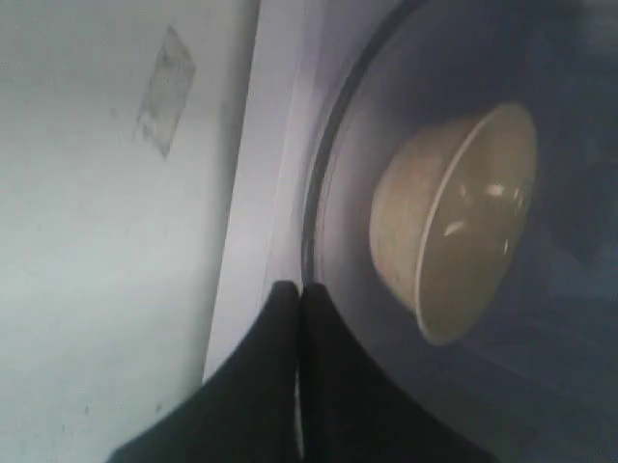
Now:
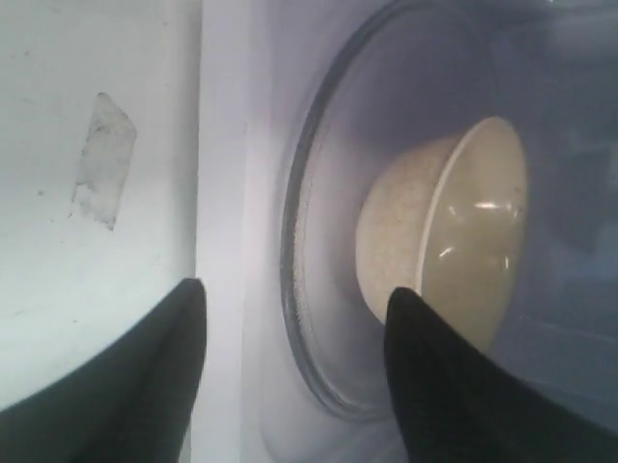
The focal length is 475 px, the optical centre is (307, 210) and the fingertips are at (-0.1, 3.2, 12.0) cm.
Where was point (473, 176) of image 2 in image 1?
[487, 156]
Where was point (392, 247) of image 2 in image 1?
[404, 211]
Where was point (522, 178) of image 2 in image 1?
[532, 168]
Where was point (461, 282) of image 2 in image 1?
[460, 257]
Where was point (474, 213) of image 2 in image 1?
[482, 195]
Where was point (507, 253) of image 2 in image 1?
[507, 238]
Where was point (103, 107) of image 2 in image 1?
[170, 41]
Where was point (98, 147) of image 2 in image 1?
[163, 78]
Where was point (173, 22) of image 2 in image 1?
out of view
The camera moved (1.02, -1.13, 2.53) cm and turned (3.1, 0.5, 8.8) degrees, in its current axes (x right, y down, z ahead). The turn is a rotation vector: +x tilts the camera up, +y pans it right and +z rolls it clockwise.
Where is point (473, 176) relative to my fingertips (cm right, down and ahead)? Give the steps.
Match in image 1: (487, 156)
Lens distortion: small, but the shift is too small to rely on once the turn is undone
Depth ~ 26.6 cm
Right of the camera = (x - centre x) * depth / focal length = (473 - 307) * 26.6 / 475 = 9.3 cm
Down from the camera = (y - centre y) * depth / focal length = (176 - 210) * 26.6 / 475 = -1.9 cm
Offset = (right, down, depth) - fingertips = (9.3, -1.9, 26.6) - (-0.1, 3.2, 12.0) = (9.4, -5.1, 14.6) cm
Between the fingers? no
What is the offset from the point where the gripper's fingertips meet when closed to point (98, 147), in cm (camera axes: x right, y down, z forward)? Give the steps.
Match in image 1: (163, 78)
Lens distortion: small
Without the rotation = (163, 78) rotated by (-3.1, -0.5, -8.8) degrees = (144, 128)
Disparity in x = 144 - 98 = 46 px
Pixels from centre = 144 - 307 = -163 px
Depth = (focal length * move right - pixels from centre * move ahead) / disparity = (475 * 1.02 - (-163) * 2.53) / 46 = (484.5 - (-412.39)) / 46 = 896.89 / 46 = 19.5 cm
Right of the camera = (x - centre x) * depth / focal length = (98 - 307) * 19.5 / 475 = -8.6 cm
Down from the camera = (y - centre y) * depth / focal length = (147 - 210) * 19.5 / 475 = -2.6 cm
Offset = (right, down, depth) - fingertips = (-8.6, -2.6, 19.5) - (-0.1, 3.2, 12.0) = (-8.5, -5.8, 7.5) cm
Between the fingers? no
